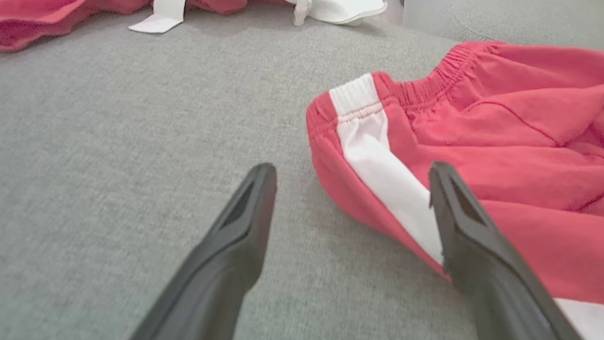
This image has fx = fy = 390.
Measured from the camera, the point at (x=203, y=69) sits behind the point at (x=242, y=251) by 7.1 inches.
Measured from the camera, the point at (x=575, y=9) sits behind the point at (x=382, y=86) by 18.2 inches.
Measured from the camera, the point at (x=112, y=91) sits behind the point at (x=85, y=250) by 2.9 inches.
The depth of the garment at pixel (x=556, y=174) is 6.8 inches.
The point at (x=11, y=195) appears at a camera distance of 6.9 inches.
The 3D distance between the point at (x=203, y=69) and the garment at pixel (x=556, y=174) comes to 8.6 inches.
